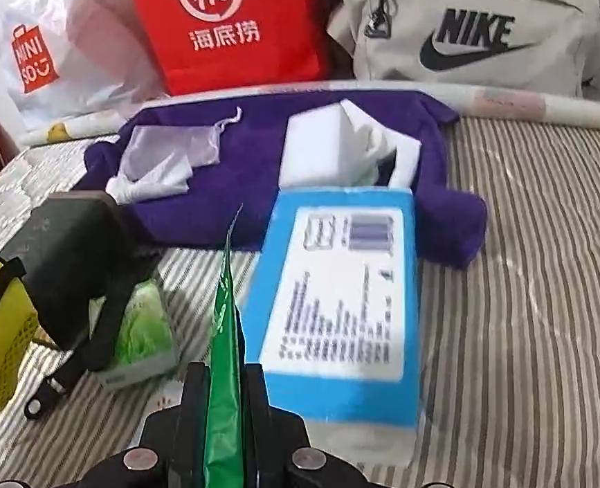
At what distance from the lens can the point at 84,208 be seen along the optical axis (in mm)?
303

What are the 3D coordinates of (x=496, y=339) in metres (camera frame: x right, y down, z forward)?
(0.125, 0.057, 0.243)

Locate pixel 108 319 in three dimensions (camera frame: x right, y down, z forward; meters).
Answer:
(-0.126, 0.050, 0.260)

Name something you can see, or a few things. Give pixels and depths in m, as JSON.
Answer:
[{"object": "green snack packet", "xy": [226, 419], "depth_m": 0.083}, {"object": "blue tissue pack", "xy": [336, 315], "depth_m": 0.199}, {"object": "light green packet", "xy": [140, 342], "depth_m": 0.245}]

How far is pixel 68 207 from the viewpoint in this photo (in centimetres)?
30.9

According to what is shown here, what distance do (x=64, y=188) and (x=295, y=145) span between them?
31.6cm

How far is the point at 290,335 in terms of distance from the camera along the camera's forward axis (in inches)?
7.66

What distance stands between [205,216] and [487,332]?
0.217 m

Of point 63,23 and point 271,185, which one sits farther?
point 63,23

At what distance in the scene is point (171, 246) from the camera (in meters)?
0.350

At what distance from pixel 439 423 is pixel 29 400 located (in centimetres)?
27.4

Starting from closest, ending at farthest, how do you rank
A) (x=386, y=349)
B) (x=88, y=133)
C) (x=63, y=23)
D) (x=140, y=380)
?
(x=386, y=349), (x=140, y=380), (x=63, y=23), (x=88, y=133)

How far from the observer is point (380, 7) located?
437mm

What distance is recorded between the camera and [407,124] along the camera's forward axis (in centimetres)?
38.5

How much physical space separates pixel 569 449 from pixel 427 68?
0.400 metres

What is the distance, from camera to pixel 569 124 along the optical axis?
0.403 metres

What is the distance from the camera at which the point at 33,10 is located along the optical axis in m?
0.447

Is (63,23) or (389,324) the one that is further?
(63,23)
